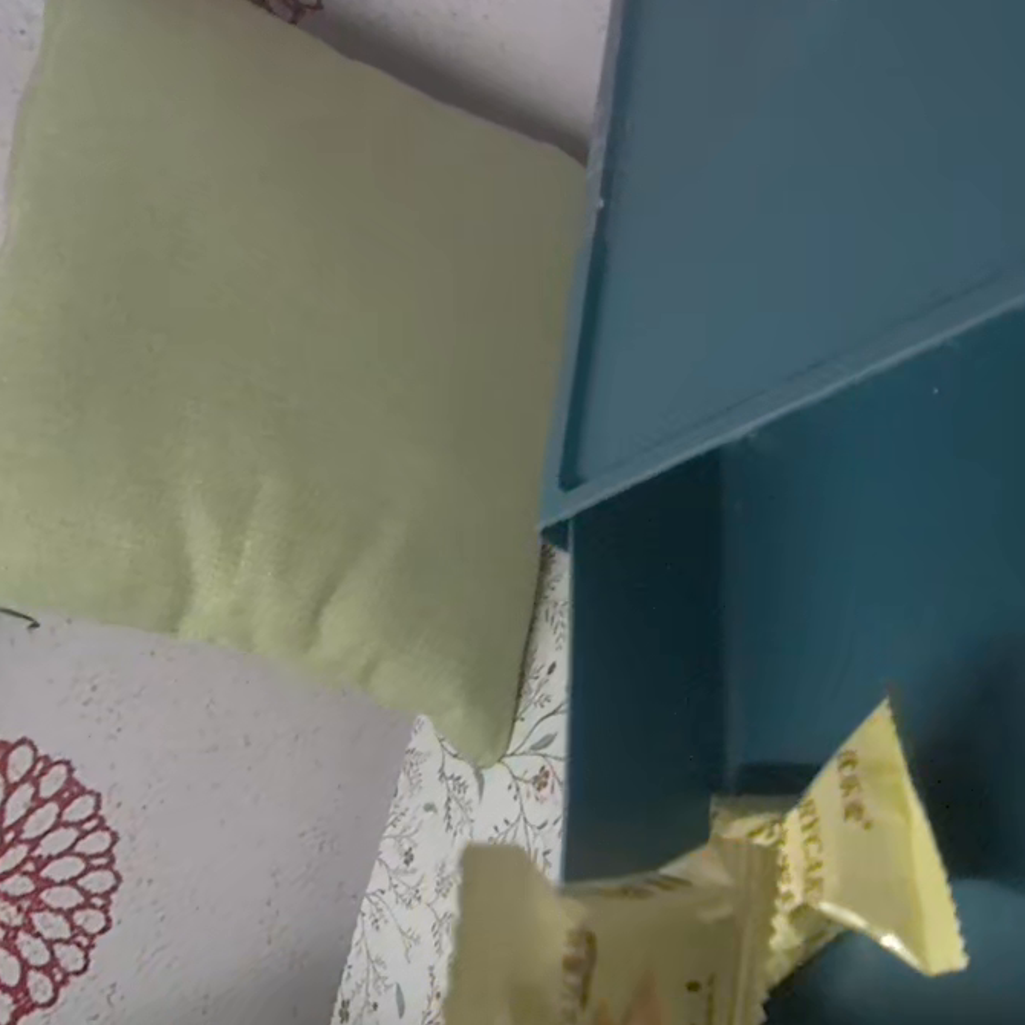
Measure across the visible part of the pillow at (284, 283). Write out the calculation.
True span ≈ 36.0 cm
Opposite edges: (186, 637), (346, 61)
Apparent span = sqrt((346 - 186)^2 + (637 - 61)^2) = 598 px
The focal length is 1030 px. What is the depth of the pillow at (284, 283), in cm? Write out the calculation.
Depth = focal length * true span / apparent span = 1030 * 36.0 / 598 = 62.0 cm
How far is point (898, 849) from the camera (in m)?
0.210
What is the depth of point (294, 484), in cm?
61.5
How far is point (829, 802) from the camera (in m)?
0.222
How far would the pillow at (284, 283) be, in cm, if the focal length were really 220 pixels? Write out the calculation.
Depth = focal length * true span / apparent span = 220 * 36.0 / 598 = 13.2 cm
